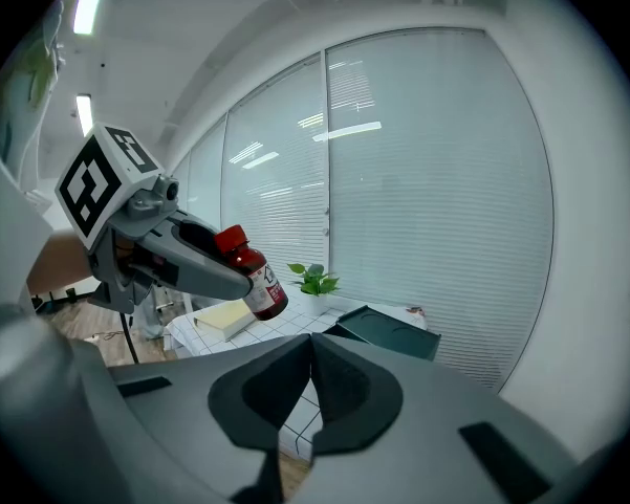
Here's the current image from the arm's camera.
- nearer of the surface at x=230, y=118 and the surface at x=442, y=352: the surface at x=442, y=352
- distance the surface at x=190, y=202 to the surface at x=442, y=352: 289.0cm
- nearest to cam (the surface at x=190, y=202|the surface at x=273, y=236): the surface at x=273, y=236
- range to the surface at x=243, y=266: 13.8cm
